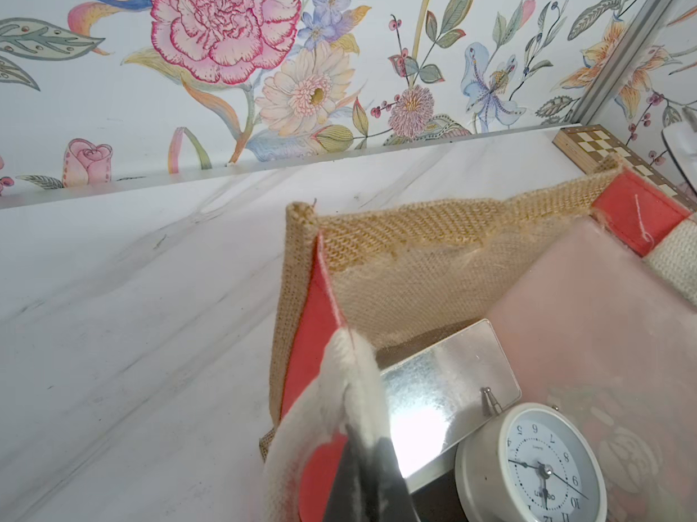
Gripper pointing at the canvas bag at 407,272 with under 40 mm of offset from its axis? Return a boolean.

true

Report fingertip-to-round clock at 527,471 range. A rough figure will do.

That's about 162 mm.

If the gripper moves 50 mm in the direction it points, is it still short of the canvas bag, or not? Return a boolean.

true

